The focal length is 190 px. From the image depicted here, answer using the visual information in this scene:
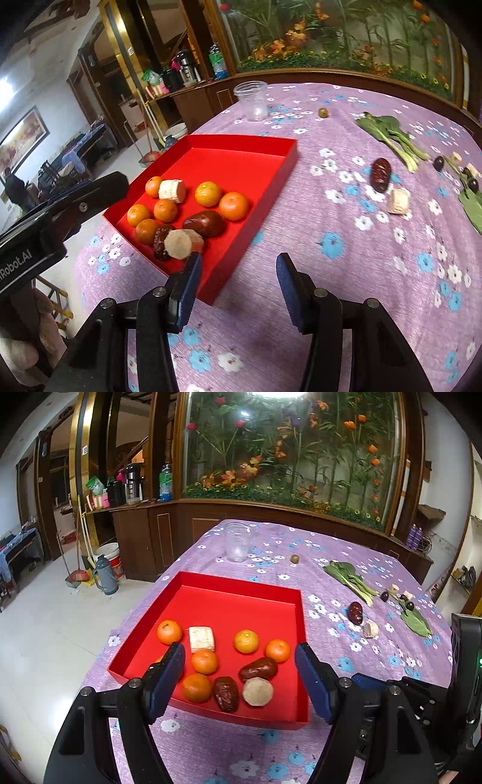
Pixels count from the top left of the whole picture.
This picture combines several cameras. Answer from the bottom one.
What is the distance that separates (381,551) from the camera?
48.96 inches

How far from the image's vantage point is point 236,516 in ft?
4.32

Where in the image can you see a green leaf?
(417, 623)

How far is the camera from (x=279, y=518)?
1.28 metres

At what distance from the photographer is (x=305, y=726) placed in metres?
0.17

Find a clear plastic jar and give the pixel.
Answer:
(238, 541)

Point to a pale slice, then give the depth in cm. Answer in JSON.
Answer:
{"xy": [370, 629], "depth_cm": 26.8}

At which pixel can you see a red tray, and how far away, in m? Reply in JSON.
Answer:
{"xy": [235, 583], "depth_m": 0.340}

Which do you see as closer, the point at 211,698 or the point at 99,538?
the point at 211,698

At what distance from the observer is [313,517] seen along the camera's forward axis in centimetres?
122.4

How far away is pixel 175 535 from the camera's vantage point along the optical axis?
145.9 cm

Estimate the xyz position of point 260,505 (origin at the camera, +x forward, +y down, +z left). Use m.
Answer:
(1.227, -0.646, -0.145)

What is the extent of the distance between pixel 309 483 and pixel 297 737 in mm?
1491

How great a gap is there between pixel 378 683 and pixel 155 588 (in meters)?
0.39

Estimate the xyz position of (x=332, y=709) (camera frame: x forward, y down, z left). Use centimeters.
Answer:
(6.1, 4.9, -3.9)

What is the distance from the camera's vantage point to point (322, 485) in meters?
1.14

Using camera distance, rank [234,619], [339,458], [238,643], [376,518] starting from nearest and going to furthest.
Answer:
1. [238,643]
2. [234,619]
3. [339,458]
4. [376,518]

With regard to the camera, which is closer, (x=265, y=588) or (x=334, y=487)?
(x=265, y=588)

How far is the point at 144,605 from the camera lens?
0.30m

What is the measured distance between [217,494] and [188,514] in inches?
11.05

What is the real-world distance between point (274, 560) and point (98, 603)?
1630 millimetres
